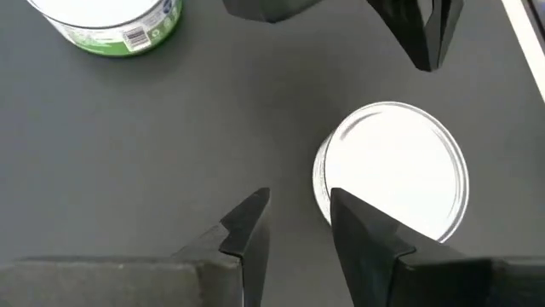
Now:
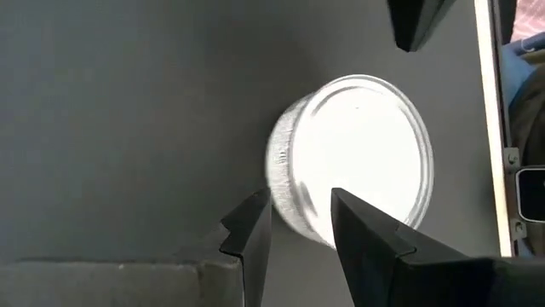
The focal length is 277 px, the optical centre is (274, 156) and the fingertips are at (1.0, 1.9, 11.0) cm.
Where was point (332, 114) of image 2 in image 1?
[360, 138]
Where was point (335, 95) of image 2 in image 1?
[361, 121]
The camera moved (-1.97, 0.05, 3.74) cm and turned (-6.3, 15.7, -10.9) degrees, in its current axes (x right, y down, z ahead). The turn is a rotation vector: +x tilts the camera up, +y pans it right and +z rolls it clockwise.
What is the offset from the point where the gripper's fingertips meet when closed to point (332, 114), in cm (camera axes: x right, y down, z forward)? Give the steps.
Same point in image 1: (360, 138)
Lens distortion: small
Corrected for the turn = (360, 138) rotated by (6.3, -15.7, 10.9) degrees = (287, 118)
Parallax in x = 287 - 332 = -45 px
Pixels from centre = 287 - 274 = 13 px
Depth = (focal length * move right - pixels from centre * move ahead) / parallax = (277 * (-1.97) - 13 * 3.74) / (-45) = (-545.69 - 48.62) / (-45) = -594.31 / (-45) = 13.2 cm
Right of the camera = (x - centre x) * depth / focal length = (332 - 274) * 13.2 / 277 = 2.8 cm
Down from the camera = (y - centre y) * depth / focal length = (114 - 156) * 13.2 / 277 = -2.0 cm
From the fingertips = (right, down, depth) - fingertips = (2.8, -2.0, 13.2) - (1.0, 1.9, 11.0) = (1.8, -3.9, 2.2) cm
Between the fingers? no
